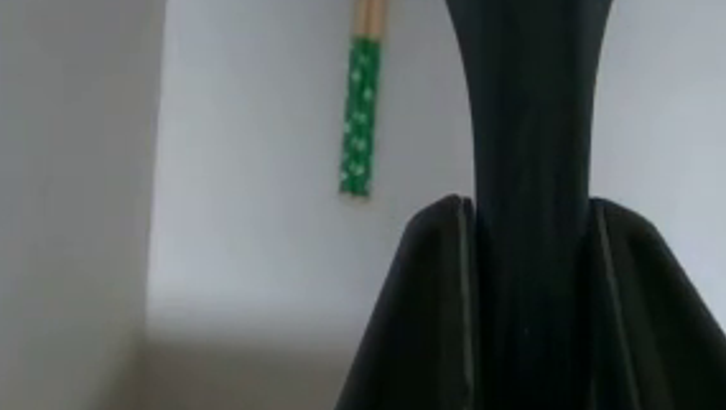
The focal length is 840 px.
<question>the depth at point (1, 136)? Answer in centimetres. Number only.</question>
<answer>27.0</answer>
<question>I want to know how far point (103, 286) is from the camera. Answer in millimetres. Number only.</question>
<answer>359</answer>
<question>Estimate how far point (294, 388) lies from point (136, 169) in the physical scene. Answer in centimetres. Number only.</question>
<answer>12.7</answer>
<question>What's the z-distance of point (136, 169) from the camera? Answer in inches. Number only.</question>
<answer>15.1</answer>
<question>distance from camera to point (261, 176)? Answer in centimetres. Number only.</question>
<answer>40.4</answer>
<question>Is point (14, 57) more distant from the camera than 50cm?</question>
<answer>no</answer>
